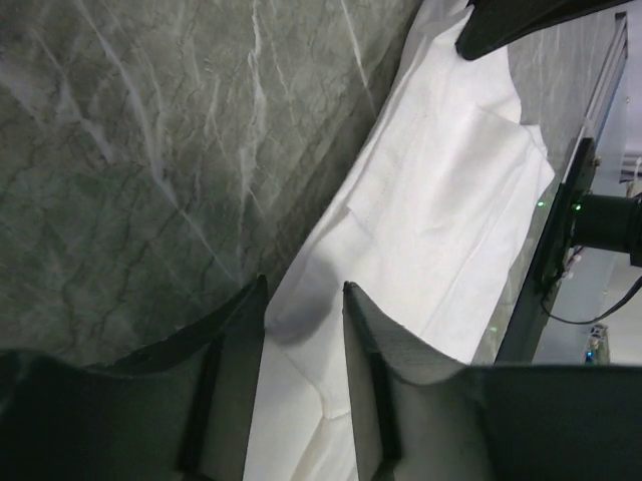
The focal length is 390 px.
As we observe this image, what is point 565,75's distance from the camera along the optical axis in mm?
388

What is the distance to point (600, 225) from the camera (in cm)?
42.7

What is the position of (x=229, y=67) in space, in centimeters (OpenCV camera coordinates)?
(-3.1, -6.0, 13.3)

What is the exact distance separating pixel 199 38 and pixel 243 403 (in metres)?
0.112

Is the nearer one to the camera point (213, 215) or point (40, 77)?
point (40, 77)

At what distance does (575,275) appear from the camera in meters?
0.575

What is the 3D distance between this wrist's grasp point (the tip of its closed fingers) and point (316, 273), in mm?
8

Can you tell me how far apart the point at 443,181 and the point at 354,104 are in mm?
71

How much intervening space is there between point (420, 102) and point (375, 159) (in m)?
0.041

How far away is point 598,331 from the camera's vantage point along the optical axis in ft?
2.627

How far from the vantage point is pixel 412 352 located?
0.082 metres

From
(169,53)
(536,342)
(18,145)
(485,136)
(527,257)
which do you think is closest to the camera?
(18,145)

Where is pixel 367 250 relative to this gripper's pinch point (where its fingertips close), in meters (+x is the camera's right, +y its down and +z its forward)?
(0.026, -0.015, 0.015)

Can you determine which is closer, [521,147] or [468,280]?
[521,147]

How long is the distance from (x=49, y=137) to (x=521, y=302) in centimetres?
42.8

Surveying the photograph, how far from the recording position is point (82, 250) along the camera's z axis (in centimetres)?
11.1

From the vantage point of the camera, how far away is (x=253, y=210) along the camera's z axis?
0.151 metres

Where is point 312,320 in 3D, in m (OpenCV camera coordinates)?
(-0.003, 0.030, 0.154)

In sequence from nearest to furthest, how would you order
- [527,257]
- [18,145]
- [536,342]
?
[18,145] < [527,257] < [536,342]

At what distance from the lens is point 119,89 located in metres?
0.110

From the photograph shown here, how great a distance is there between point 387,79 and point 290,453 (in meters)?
0.184

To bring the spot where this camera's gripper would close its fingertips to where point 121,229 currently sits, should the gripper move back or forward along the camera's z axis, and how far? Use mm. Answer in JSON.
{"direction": "back", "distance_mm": 32}

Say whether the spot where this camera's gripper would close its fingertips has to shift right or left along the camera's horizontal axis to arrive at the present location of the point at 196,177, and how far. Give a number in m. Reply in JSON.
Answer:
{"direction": "left", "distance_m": 0.035}

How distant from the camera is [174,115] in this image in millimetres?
122

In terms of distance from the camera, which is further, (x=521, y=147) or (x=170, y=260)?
(x=521, y=147)

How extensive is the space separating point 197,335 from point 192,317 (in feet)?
0.171

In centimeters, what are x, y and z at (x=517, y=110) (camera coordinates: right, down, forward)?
(12.9, -8.6, 25.4)
